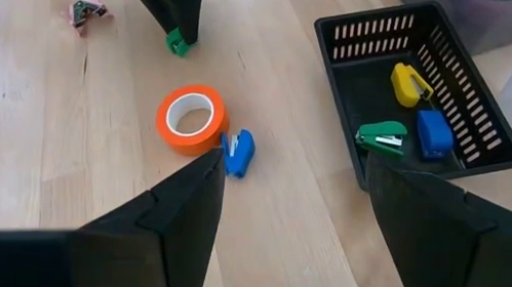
(1) Quick check: is the small blue stapler within 8.1 centimetres of the fingertips on the gripper, as the crow flies? Write 1 for yes and 0 for no.
Solution: 0
(2) Is the black slotted basket near (x=474, y=114) more than 40 centimetres from the gripper's fingertips in a straight line? Write 1 for yes and 0 for no.
Solution: 0
